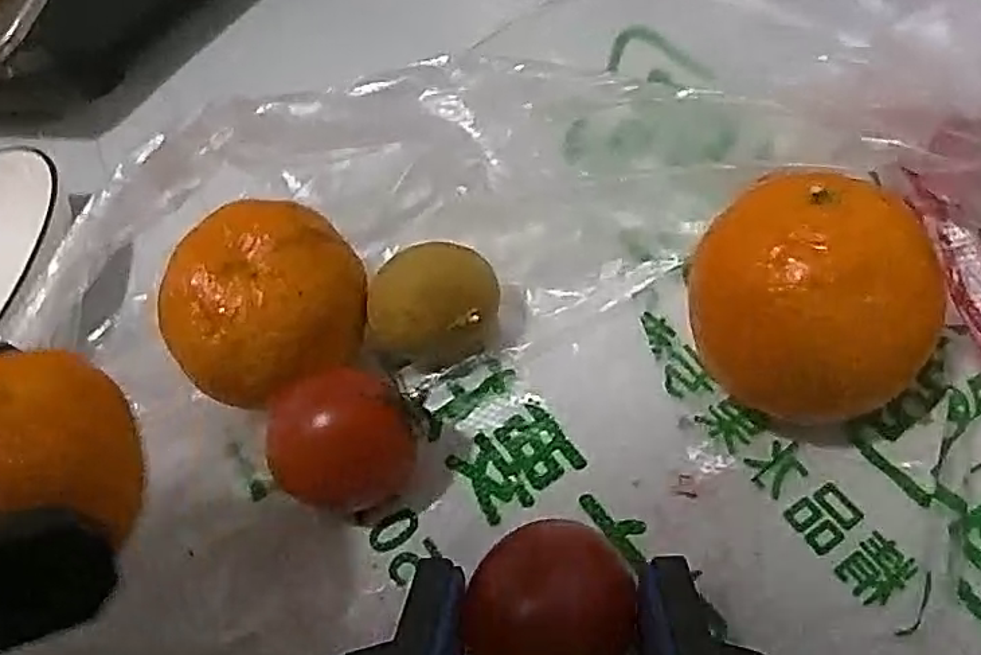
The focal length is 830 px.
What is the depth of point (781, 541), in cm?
13.3
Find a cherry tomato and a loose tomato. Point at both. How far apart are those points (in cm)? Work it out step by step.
Cherry tomato: pixel (548, 608), depth ≈ 11.1 cm
Loose tomato: pixel (340, 436), depth ≈ 14.1 cm
Offset in the image plane ≈ 4.2 cm
Depth offset = 14.1 - 11.1 = 3.0 cm
Total distance = sqrt(offset in the image plane^2 + depth offset^2) = sqrt(4.2^2 + 3.0^2) = 5.2 cm
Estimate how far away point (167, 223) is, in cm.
16.4
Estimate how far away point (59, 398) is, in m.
0.102
